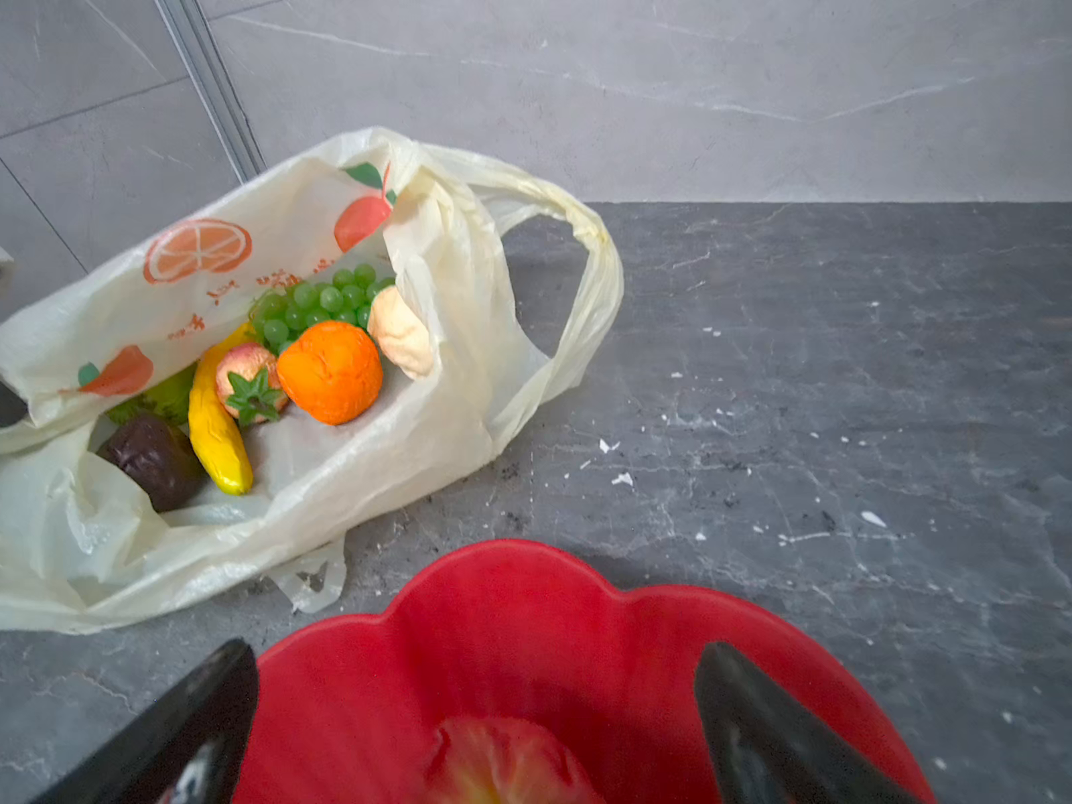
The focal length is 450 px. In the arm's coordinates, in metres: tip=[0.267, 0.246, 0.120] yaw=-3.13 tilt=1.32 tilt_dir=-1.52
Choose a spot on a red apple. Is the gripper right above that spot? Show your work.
Red apple: pixel (504, 759)
Spot straight below the gripper: (527, 783)
Error right in the image ≈ -0.007 m
Error up in the image ≈ 0.005 m
Image right, in the arm's axes = (cos(yaw), sin(yaw)) = (cos(-3.13), sin(-3.13)) = (-1.000, -0.012)
Image up, in the arm's axes = (-sin(yaw), cos(yaw)) = (0.012, -1.000)
Move = error right * image right + error up * image up = -0.007 * (-1.000, -0.012) + 0.005 * (0.012, -1.000) = (0.007, -0.005) m
New position = tip + move = (0.267, 0.246) + (0.007, -0.005) = (0.274, 0.241) m
Length of the move = sqrt(0.007^2 + (-0.005)^2) = 0.009 m
Lined up (within 0.02 m)? 0.009 < 0.02, so yes
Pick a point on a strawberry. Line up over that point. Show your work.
Strawberry: pixel (249, 382)
Spot straight below the gripper: (527, 783)
Error right in the image ≈ -0.170 m
Error up in the image ≈ 0.207 m
Image right, in the arm's axes = (cos(yaw), sin(yaw)) = (cos(-3.13), sin(-3.13)) = (-1.000, -0.012)
Image up, in the arm's axes = (-sin(yaw), cos(yaw)) = (0.012, -1.000)
Move = error right * image right + error up * image up = -0.170 * (-1.000, -0.012) + 0.207 * (0.012, -1.000) = (0.172, -0.205) m
New position = tip + move = (0.267, 0.246) + (0.172, -0.205) = (0.439, 0.041) m
Length of the move = sqrt(0.172^2 + (-0.205)^2) = 0.268 m
Lined up already (within 0.02 m)? 0.268 >= 0.02, so no
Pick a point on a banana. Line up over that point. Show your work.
Banana: pixel (218, 431)
Spot straight below the gripper: (527, 783)
Error right in the image ≈ -0.185 m
Error up in the image ≈ 0.177 m
Image right, in the arm's axes = (cos(yaw), sin(yaw)) = (cos(-3.13), sin(-3.13)) = (-1.000, -0.012)
Image up, in the arm's axes = (-sin(yaw), cos(yaw)) = (0.012, -1.000)
Move = error right * image right + error up * image up = -0.185 * (-1.000, -0.012) + 0.177 * (0.012, -1.000) = (0.187, -0.175) m
New position = tip + move = (0.267, 0.246) + (0.187, -0.175) = (0.454, 0.071) m
Length of the move = sqrt(0.187^2 + (-0.175)^2) = 0.256 m
Lined up already (within 0.02 m)? 0.256 >= 0.02, so no
